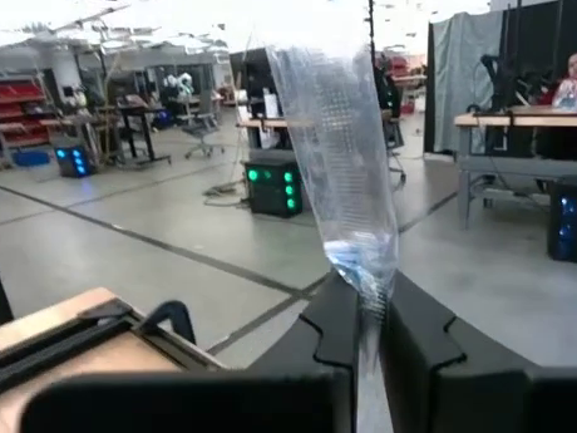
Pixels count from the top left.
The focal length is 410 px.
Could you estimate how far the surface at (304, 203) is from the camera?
12.6 feet
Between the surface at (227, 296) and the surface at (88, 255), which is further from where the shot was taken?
the surface at (88, 255)
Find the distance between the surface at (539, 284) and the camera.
6.9 feet
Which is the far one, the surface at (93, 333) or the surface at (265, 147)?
the surface at (265, 147)
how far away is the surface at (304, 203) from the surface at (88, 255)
6.0 feet
